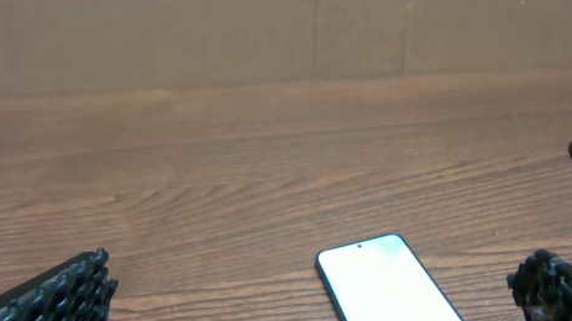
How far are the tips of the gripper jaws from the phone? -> 20.6 cm
